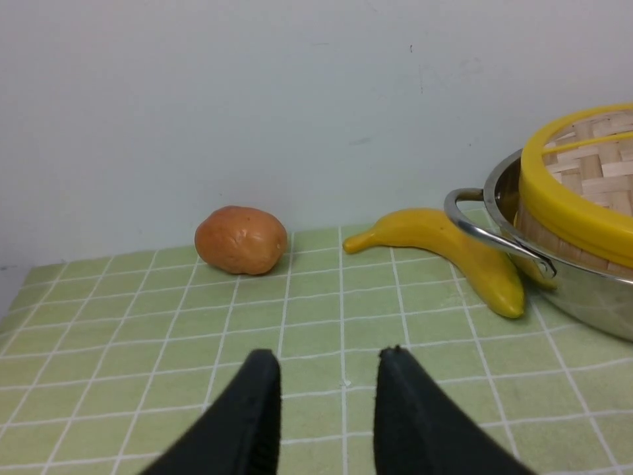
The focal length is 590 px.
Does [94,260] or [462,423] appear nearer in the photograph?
[462,423]

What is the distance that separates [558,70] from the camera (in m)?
0.517

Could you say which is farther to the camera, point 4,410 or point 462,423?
point 4,410

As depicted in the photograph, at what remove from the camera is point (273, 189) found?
1.893 feet

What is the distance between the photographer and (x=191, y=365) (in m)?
0.442

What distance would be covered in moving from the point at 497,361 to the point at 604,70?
0.289m

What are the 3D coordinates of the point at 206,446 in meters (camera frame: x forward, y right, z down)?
(0.080, -0.015, 0.028)

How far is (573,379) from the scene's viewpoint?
0.368 meters

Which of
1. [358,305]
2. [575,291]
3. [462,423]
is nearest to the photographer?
[462,423]

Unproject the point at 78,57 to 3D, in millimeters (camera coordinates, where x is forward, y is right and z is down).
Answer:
(511, -203, -154)

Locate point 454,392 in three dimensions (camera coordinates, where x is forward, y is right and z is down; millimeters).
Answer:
(373, 87, 97)

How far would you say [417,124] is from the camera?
0.542 m

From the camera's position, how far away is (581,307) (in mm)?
385

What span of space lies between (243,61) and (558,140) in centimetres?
26.3

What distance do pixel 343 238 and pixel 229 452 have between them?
499 millimetres

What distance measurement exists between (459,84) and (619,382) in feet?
0.921

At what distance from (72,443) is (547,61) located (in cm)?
47.3

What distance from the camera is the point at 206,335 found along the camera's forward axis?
0.474m

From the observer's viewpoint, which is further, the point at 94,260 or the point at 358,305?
the point at 94,260

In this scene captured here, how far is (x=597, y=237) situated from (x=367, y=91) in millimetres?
246

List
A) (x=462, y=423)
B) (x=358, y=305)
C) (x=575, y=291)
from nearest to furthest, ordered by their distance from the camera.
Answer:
(x=462, y=423) < (x=575, y=291) < (x=358, y=305)

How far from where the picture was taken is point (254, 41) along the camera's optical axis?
0.503 meters

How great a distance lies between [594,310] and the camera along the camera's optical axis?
37.4 cm
